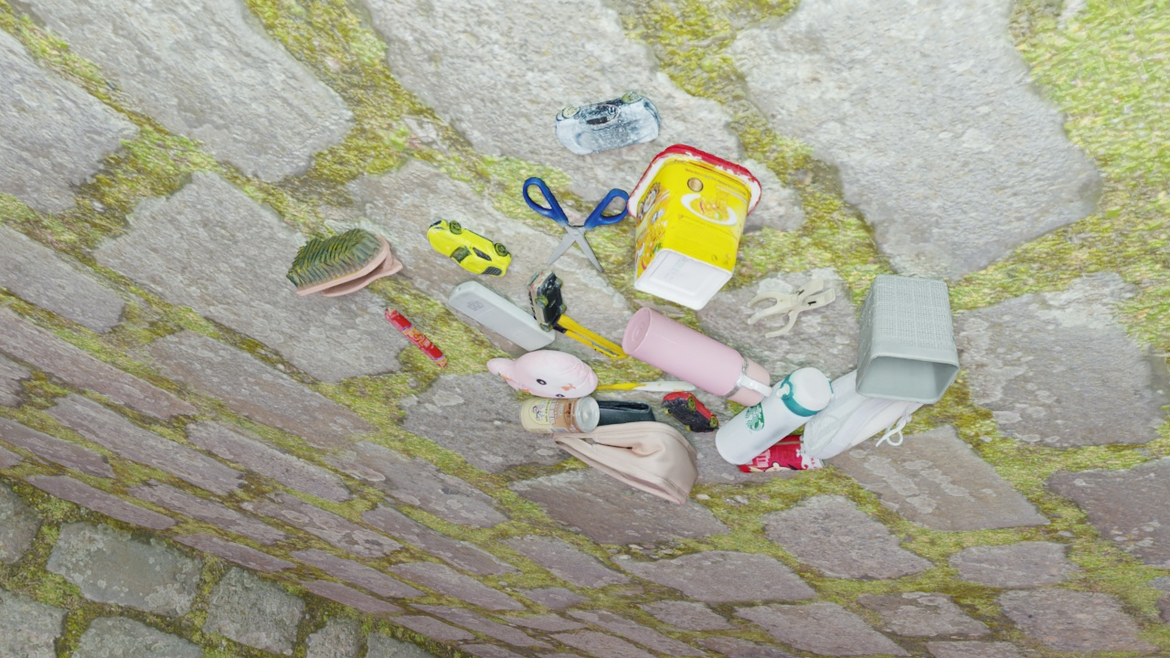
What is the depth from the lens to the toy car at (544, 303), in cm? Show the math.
Edge pixels: (542, 270), (550, 330)
Real span across the line of sight ≈ 7.6 cm
Span in pixels = √((550 − 542)² + (330 − 270)²) = 61 px
Focal length ≈ 840 px
Depth = focal length × real span / span in pixels = 840 × 7.6 / 61 = 104.7 cm
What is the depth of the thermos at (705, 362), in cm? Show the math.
Edge pixels: (627, 325), (768, 394)
Real span across the line of sight ≈ 20.1 cm
Span in pixels = √((768 − 627)² + (394 − 325)²) = 157 px
Depth = focal length × real span / span in pixels = 840 × 20.1 / 157 = 107.5 cm
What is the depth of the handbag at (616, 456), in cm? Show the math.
Edge pixels: (552, 435), (689, 494)
Real span across the line of sight ≈ 23.9 cm
Span in pixels = √((689 − 552)² + (494 − 435)²) = 149 px
Depth = focal length × real span / span in pixels = 840 × 23.9 / 149 = 134.7 cm
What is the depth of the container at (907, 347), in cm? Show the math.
Edge pixels: (907, 277), (907, 401)
Real span across the line of sight ≈ 13.6 cm
Span in pixels = 401 − 277 = 124 px
Depth = focal length × real span / span in pixels = 840 × 13.6 / 124 = 92.1 cm
